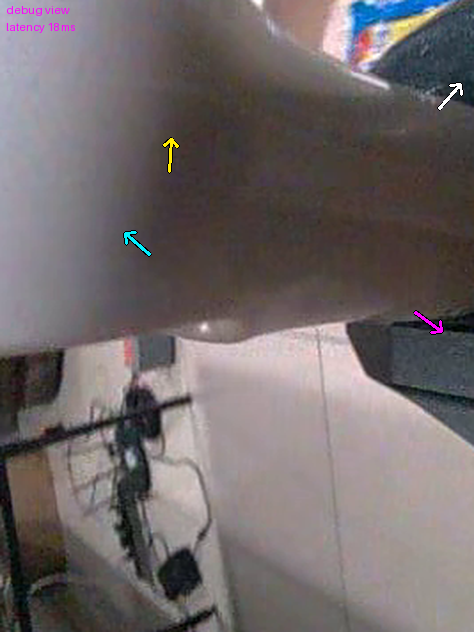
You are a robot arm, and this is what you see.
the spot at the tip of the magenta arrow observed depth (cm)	6.8
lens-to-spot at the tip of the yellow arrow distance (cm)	5.5
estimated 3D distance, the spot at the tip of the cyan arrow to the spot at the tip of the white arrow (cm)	3.8
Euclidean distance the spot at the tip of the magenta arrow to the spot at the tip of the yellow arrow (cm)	3.1
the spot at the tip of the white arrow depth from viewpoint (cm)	7.0
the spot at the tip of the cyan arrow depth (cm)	5.6
